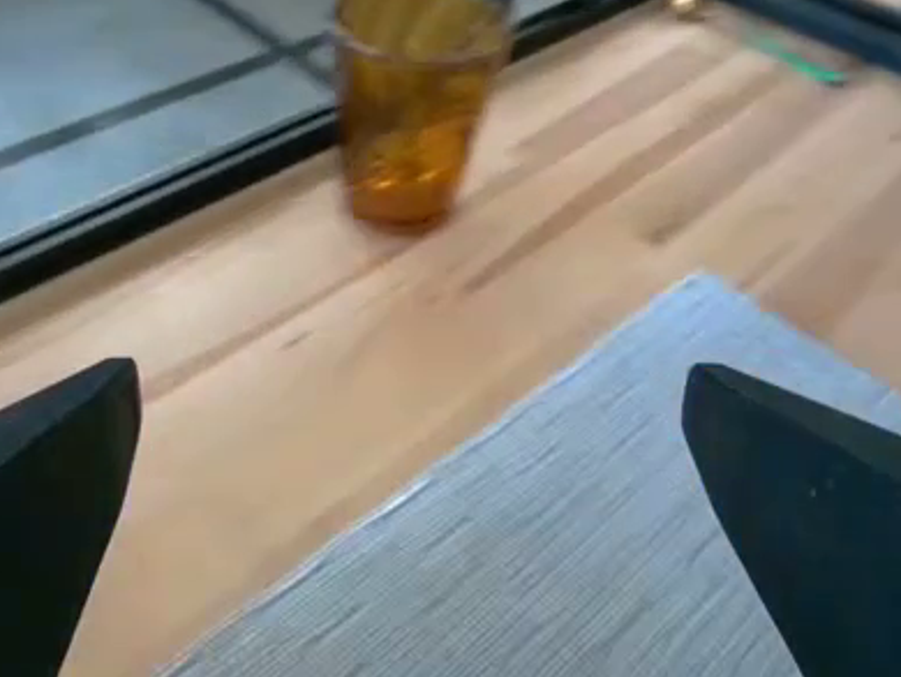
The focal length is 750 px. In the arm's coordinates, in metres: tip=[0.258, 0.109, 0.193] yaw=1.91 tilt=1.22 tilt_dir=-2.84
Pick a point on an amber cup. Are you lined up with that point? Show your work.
Amber cup: pixel (410, 95)
Where the gripper would land if it went straight down: below the picture
Offset right in the picture ≈ 0.025 m
Offset up in the picture ≈ 0.279 m
Picture right, in the arm's axes = (cos(yaw), sin(yaw)) = (cos(1.91), sin(1.91)) = (-0.333, 0.943)
Picture up, in the arm's axes = (-sin(yaw), cos(yaw)) = (-0.943, -0.333)
Move = offset right × picture right + offset up × picture up = 0.025 × (-0.333, 0.943) + 0.279 × (-0.943, -0.333) = (-0.271, -0.069) m
Goal = tip + move = (0.258, 0.109) + (-0.271, -0.069) = (-0.013, 0.040) m
Length of the move = √((-0.271)² + (-0.069)²) = 0.280 m
Lined up (within 0.02 m)? 0.280 ≥ 0.02, so no
